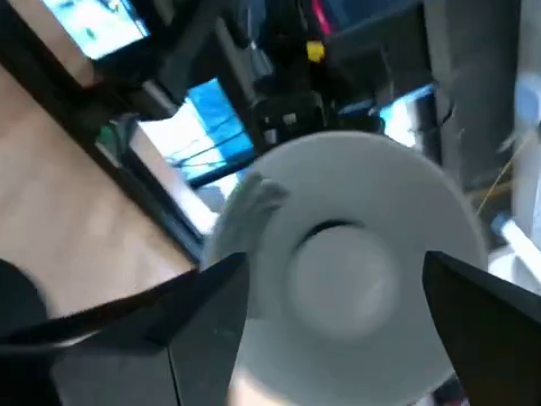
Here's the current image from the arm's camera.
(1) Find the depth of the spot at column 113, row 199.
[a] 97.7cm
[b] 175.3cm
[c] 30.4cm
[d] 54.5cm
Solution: [d] 54.5cm
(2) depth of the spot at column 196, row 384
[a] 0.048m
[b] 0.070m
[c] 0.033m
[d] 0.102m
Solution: [b] 0.070m
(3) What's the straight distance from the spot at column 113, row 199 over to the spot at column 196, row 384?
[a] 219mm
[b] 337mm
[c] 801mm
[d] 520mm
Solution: [d] 520mm
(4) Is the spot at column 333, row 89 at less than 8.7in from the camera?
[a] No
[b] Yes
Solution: [a] No
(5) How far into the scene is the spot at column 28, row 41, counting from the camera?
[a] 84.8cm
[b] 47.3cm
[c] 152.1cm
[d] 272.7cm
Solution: [b] 47.3cm
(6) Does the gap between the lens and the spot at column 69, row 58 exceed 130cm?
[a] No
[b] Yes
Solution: [a] No
